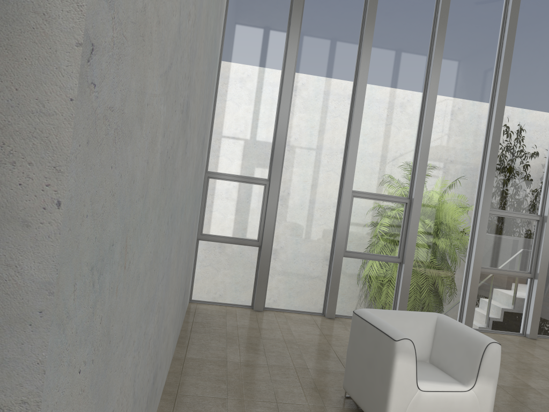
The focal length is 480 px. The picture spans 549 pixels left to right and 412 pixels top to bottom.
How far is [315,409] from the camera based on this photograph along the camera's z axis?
3408mm

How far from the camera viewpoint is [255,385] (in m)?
3.67

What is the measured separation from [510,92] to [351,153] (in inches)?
90.0

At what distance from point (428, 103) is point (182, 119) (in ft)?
14.3

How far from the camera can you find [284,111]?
5766mm

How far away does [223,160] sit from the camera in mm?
5835

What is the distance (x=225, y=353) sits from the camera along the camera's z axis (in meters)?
4.28

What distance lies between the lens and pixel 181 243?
3394 mm

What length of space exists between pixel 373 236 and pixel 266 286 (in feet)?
4.96

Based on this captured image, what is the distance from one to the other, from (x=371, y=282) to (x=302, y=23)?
3363mm

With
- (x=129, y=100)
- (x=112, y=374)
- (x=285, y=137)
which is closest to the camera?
(x=129, y=100)

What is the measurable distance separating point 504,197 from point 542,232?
2.24 feet

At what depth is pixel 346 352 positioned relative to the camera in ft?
15.5

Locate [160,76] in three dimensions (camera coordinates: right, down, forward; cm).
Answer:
(-37, -42, 154)

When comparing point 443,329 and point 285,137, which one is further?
point 285,137

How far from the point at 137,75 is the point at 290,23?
5012mm

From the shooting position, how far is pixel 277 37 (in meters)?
5.82

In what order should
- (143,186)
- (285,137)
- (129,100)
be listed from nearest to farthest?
(129,100)
(143,186)
(285,137)

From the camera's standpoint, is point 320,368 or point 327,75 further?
point 327,75

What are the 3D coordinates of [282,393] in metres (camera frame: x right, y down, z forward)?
(0.06, 1.42, 3.59)

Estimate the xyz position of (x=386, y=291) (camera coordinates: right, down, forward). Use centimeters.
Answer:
(144, 110, 614)

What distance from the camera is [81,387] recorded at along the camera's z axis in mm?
1021
